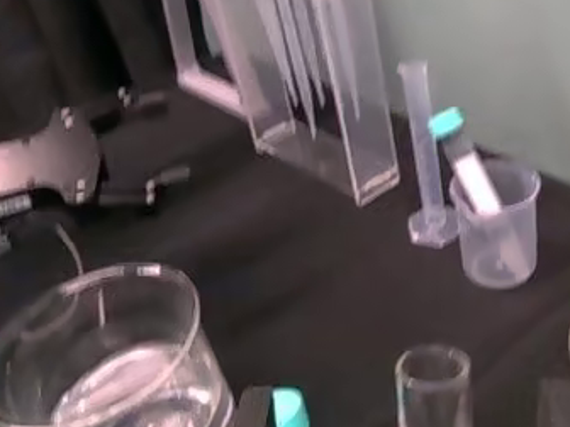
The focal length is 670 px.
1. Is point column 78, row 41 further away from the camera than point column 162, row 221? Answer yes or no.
yes
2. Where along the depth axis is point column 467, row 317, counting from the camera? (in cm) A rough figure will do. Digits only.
47
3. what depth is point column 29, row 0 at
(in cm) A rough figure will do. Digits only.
106
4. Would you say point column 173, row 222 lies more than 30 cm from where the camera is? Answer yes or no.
yes
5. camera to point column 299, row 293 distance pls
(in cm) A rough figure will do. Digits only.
54
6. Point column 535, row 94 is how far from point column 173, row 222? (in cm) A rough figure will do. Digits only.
39
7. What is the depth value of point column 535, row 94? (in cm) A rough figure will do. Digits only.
66
